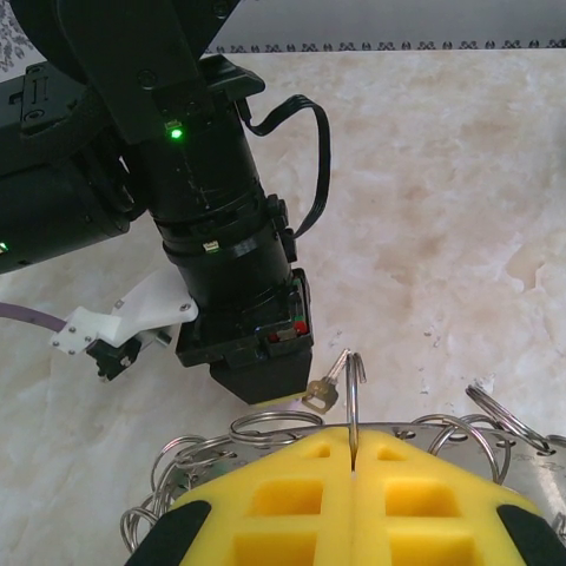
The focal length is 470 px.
### is the small silvery key at x=323, y=395 left of the jaws
Answer yes or no.
yes

### How far is the small silvery key at x=323, y=395 from me, looking through this camera? Measure in cm.
approximately 32.9 cm

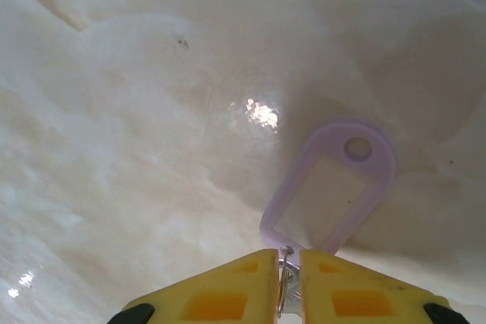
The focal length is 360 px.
### is the lilac translucent plastic tag left of the jaws
Answer yes or no.
no

### How far is the lilac translucent plastic tag from me, looking through this camera? Measure in cm.
approximately 9.1 cm

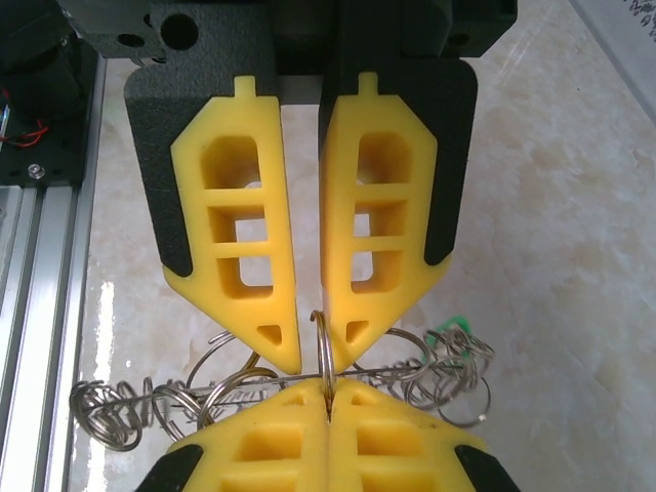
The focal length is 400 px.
### is the aluminium rail at x=41, y=267 left of the jaws
Answer yes or no.
yes

### How far is the aluminium rail at x=41, y=267 from me, looking through this camera? Measure in cm.
approximately 34.0 cm

